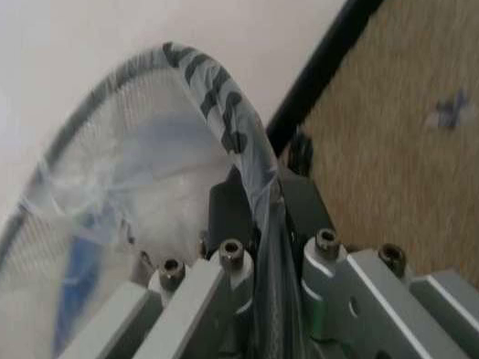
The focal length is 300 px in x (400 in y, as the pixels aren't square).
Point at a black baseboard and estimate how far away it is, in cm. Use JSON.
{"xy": [352, 16], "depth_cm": 41.0}
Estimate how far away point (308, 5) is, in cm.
38.6
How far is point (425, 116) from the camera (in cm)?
33.8
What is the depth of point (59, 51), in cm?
31.3
